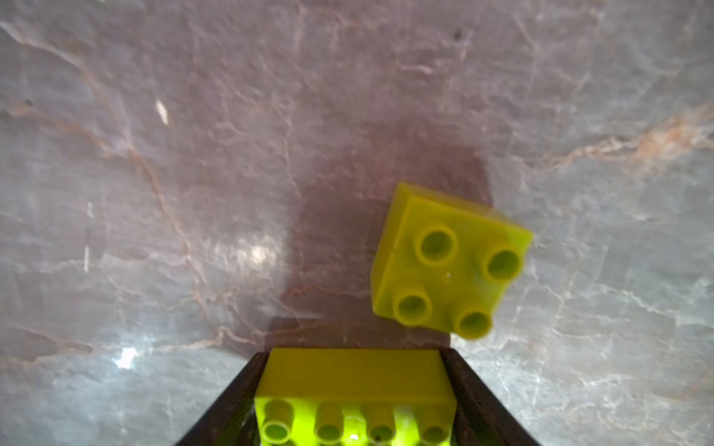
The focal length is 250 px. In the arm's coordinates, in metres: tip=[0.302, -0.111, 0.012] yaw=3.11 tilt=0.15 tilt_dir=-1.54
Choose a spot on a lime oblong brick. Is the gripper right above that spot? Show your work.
Lime oblong brick: at (354, 390)
Where the gripper would land: (354, 363)
Gap right in the picture ~ 0.000 m
Gap up in the picture ~ 0.006 m, ignoring height (the point only appears below the landing spot because of the viewpoint)
Picture right, in the arm's axes = (cos(yaw), sin(yaw)) = (cos(3.11), sin(3.11)) = (-1.000, 0.032)
Picture up, in the arm's axes = (-sin(yaw), cos(yaw)) = (-0.032, -1.000)
Move = gap right * picture right + gap up * picture up = 0.000 * (-1.000, 0.032) + 0.006 * (-0.032, -1.000) = (0.000, -0.006) m
New position = tip + move = (0.302, -0.111) + (0.000, -0.006) = (0.302, -0.117) m
Length of the move = sqrt(0.000**2 + (-0.006)**2) = 0.006 m
Lined up (within 0.02 m)? 0.006 < 0.02, so yes
